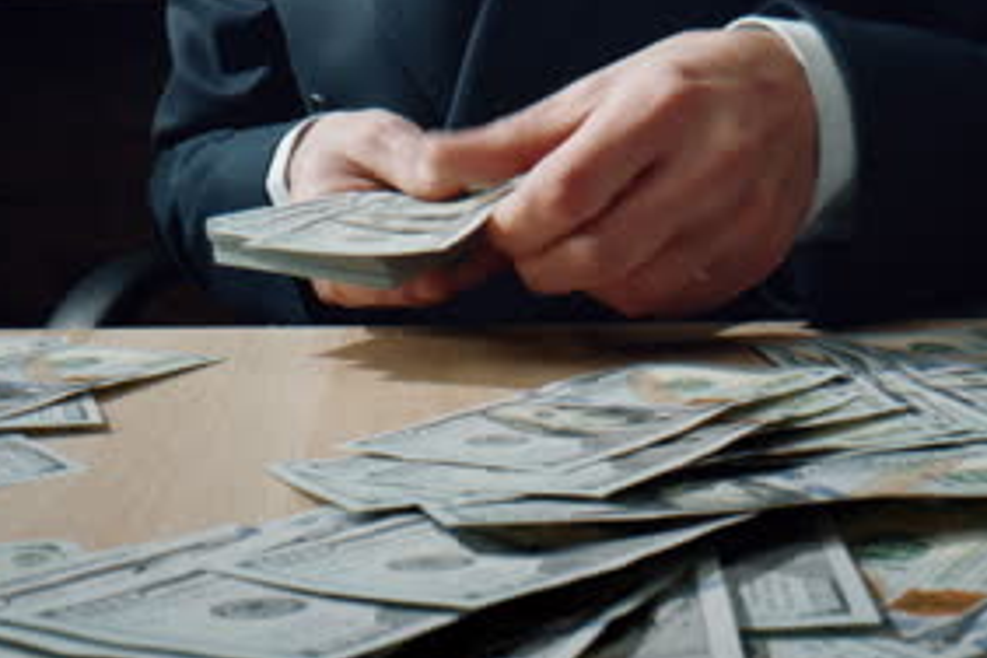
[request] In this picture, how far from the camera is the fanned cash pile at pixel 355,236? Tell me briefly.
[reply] Estimated at 52.0cm.
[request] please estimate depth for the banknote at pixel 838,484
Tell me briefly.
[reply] Roughly 38.5cm from the viewpoint.
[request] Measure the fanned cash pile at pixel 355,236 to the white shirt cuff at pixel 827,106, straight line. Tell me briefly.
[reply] Close to 15.1cm.
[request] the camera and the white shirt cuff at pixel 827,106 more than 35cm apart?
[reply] Yep.
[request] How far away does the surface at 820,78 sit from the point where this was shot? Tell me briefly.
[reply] About 55.1cm from the camera.
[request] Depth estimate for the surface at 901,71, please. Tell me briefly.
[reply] That's 55.7cm.
